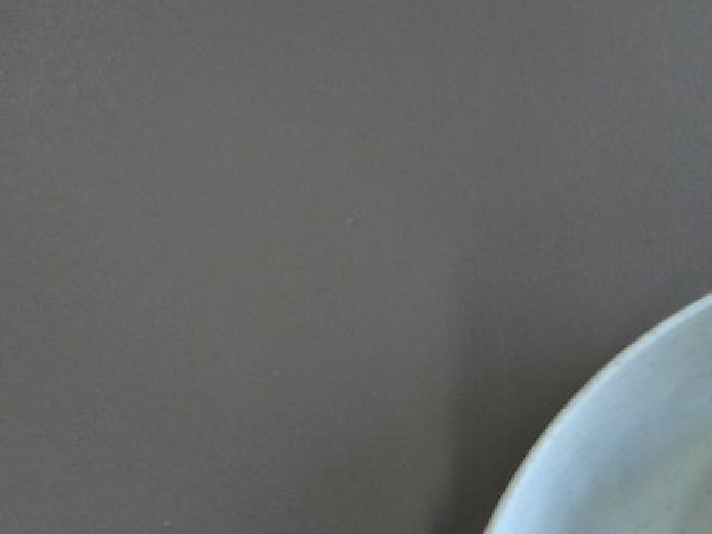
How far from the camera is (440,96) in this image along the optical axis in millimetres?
179

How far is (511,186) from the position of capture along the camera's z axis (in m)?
0.175

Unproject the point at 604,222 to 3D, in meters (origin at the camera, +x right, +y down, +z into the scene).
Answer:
(0.061, -0.011, 0.173)

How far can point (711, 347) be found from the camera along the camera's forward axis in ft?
0.497

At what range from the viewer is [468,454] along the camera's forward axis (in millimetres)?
170

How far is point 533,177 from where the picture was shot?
175 millimetres

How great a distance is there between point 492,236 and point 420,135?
31 mm

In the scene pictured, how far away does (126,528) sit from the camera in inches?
6.89

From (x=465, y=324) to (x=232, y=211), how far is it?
2.50 inches

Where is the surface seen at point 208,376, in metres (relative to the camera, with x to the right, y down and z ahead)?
(-0.035, 0.026, 0.177)

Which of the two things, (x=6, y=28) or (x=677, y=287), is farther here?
(x=6, y=28)

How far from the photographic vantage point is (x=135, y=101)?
18.5cm

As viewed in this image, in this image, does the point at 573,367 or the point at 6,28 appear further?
the point at 6,28

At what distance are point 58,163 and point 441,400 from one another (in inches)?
4.41

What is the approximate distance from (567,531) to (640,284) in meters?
0.060

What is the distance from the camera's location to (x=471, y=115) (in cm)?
17.8

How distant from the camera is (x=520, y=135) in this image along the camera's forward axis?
0.176 m

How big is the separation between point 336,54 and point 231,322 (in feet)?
0.236

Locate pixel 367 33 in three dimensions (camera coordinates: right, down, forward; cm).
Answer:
(0.3, -5.9, 18.2)

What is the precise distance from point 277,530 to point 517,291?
0.080 metres
